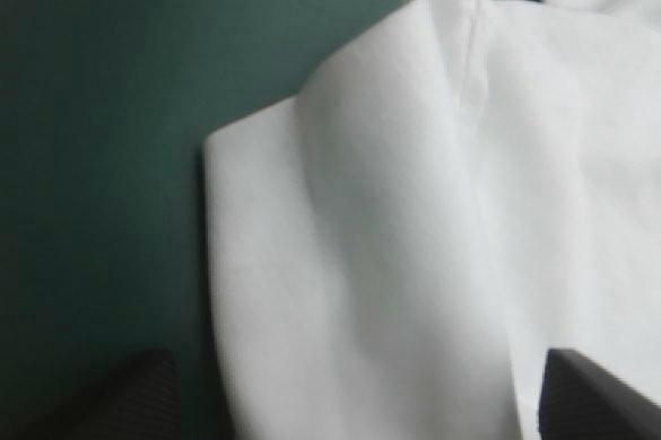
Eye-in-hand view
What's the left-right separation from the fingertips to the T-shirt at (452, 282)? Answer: Right 1.8 cm
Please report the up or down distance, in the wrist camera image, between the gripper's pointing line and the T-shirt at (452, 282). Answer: Up 2.3 cm
